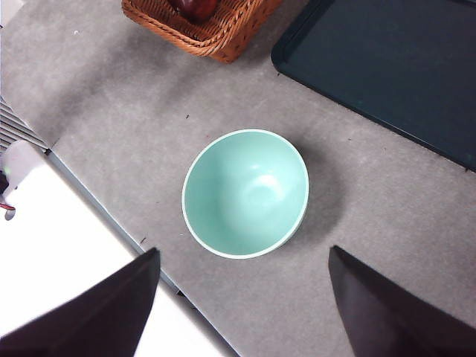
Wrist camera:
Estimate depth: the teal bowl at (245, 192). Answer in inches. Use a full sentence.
From the lens, the teal bowl at (245, 192) is about 13.8 inches away.

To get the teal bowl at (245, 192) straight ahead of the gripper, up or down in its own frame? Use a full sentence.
In the gripper frame, pointing straight at the teal bowl at (245, 192) requires the gripper to move down.

